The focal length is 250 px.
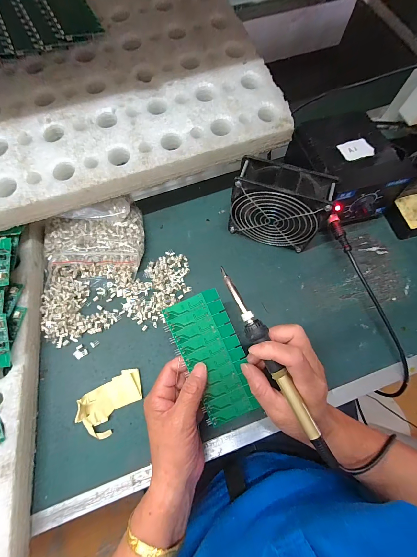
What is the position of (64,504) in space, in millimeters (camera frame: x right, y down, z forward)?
(-163, 255, 289)

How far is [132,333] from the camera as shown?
0.351 meters

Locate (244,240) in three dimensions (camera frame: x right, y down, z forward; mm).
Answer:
(56, -59, 399)

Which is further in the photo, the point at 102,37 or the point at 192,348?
the point at 102,37

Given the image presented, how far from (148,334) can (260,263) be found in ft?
0.635

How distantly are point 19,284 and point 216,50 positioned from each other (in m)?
0.437

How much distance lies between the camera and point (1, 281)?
30.3 cm

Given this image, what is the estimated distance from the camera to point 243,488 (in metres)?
0.342

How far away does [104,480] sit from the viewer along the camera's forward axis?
297mm

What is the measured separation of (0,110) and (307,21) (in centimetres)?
54.3

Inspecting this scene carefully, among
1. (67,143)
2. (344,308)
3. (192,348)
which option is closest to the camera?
(192,348)

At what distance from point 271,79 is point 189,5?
188mm

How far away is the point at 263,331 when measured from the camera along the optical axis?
0.840ft

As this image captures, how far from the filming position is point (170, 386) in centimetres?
27.3

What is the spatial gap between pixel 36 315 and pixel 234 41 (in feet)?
1.607

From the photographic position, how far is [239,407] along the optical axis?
11.02 inches

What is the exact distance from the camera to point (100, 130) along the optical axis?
335 millimetres

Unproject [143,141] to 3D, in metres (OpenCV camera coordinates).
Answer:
(-0.085, -0.178, 0.331)

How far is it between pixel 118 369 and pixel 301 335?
23.8 cm

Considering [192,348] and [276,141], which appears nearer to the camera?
[192,348]

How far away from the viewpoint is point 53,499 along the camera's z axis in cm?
29.0

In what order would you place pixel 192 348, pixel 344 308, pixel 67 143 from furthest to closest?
1. pixel 344 308
2. pixel 67 143
3. pixel 192 348

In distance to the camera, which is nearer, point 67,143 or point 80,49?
point 67,143
